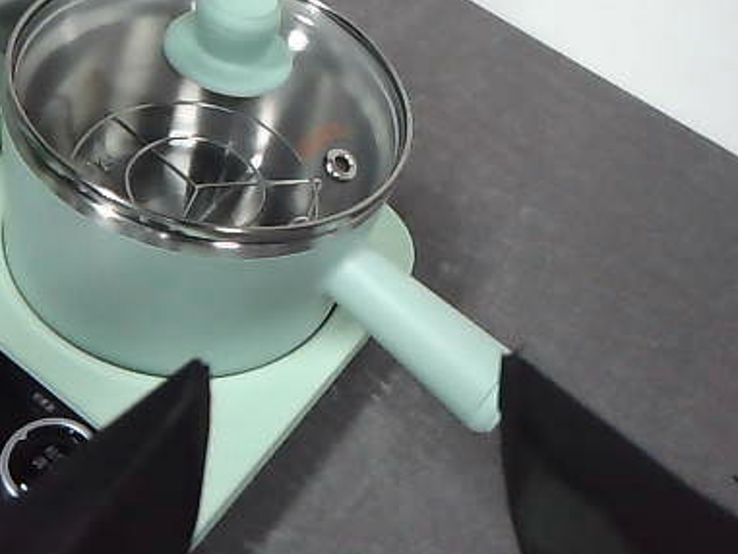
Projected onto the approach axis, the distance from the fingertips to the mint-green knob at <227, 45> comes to 20.6 cm.
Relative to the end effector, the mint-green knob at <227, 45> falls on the left.
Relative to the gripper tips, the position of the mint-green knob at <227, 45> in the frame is higher.
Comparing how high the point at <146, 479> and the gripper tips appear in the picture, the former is lower.
